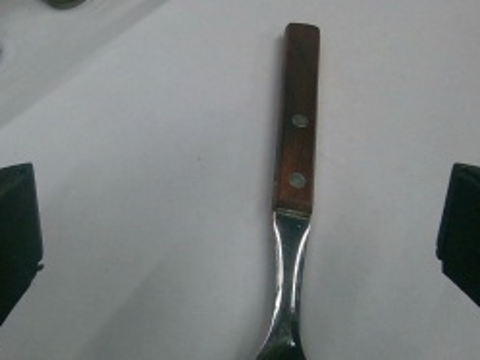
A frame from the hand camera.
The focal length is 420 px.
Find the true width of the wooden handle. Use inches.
0.5 inches
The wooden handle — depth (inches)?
6.2 inches
